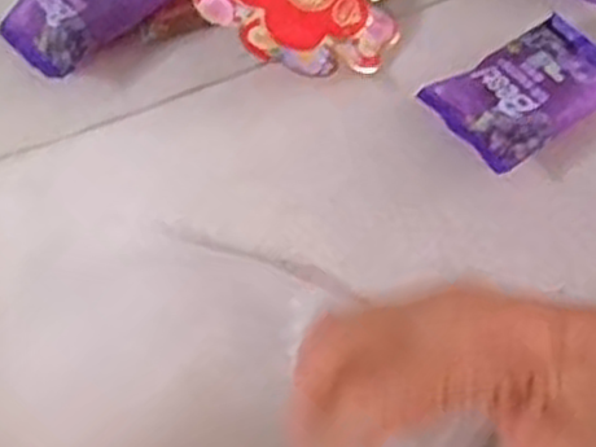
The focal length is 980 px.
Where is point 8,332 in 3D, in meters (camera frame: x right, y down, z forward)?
(-0.116, 0.044, 0.405)

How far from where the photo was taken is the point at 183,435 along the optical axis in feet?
1.167

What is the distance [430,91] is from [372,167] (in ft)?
0.151

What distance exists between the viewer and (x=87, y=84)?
48.6 cm

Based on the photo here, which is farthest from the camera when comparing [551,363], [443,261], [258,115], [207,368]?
[258,115]

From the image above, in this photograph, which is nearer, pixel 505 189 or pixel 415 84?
pixel 505 189

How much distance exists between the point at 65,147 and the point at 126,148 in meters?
0.030

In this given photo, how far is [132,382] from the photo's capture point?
0.375m

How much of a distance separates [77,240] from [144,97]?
3.47 inches

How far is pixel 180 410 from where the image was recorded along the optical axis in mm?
364

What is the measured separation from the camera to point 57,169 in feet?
1.516

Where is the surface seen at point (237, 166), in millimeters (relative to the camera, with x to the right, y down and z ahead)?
(-27, -26, 457)

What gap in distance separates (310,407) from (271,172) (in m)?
0.169

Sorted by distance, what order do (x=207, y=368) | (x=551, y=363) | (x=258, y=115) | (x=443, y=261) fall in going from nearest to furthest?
1. (x=551, y=363)
2. (x=207, y=368)
3. (x=443, y=261)
4. (x=258, y=115)

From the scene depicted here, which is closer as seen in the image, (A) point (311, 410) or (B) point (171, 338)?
(A) point (311, 410)

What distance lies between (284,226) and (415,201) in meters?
0.059

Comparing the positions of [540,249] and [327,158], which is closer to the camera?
[540,249]

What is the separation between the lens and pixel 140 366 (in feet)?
1.247

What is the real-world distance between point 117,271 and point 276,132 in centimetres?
10.2

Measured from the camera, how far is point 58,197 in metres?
0.450

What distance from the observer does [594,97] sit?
42.3 cm

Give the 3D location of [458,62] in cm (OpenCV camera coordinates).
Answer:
(7.7, -7.8, 47.0)

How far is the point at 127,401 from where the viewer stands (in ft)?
1.209
